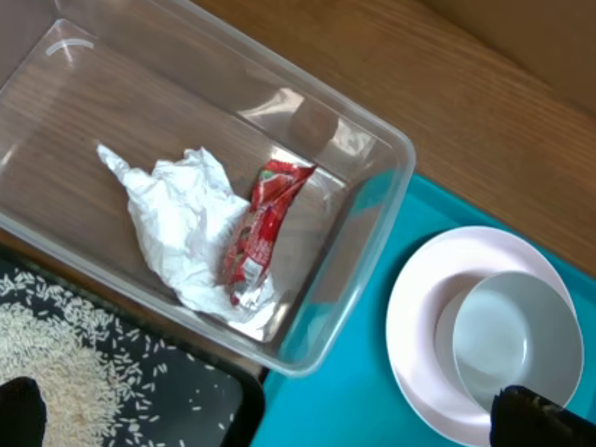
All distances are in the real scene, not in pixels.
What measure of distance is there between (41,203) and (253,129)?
0.183 metres

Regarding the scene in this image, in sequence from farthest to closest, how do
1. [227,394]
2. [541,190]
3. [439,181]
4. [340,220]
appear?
[541,190] → [439,181] → [340,220] → [227,394]

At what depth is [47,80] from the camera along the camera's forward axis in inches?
14.73

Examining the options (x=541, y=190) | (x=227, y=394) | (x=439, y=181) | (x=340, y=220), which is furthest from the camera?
(x=541, y=190)

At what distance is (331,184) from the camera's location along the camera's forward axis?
41.8 cm

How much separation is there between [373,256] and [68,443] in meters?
0.258

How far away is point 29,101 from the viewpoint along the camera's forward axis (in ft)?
1.205

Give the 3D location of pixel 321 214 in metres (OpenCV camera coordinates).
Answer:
(0.020, -0.007, 0.412)

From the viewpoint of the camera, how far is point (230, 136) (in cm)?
40.4

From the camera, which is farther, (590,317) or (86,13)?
(590,317)

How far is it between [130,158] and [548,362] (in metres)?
0.398

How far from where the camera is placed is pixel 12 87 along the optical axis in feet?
1.200

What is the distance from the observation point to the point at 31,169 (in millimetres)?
359

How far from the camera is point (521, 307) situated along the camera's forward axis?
1.394 ft

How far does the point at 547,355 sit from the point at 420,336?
0.115 metres

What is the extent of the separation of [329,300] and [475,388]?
181 millimetres

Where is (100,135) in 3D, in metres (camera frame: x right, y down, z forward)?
(-0.162, -0.072, 0.378)

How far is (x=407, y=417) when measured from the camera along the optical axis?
1.310 feet

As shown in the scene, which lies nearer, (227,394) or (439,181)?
(227,394)

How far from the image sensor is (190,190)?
0.352 m

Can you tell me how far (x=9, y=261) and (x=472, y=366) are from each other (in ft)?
1.287

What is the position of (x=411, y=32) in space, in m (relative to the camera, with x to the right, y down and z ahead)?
(0.112, -0.189, 0.478)

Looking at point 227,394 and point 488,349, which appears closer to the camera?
point 227,394
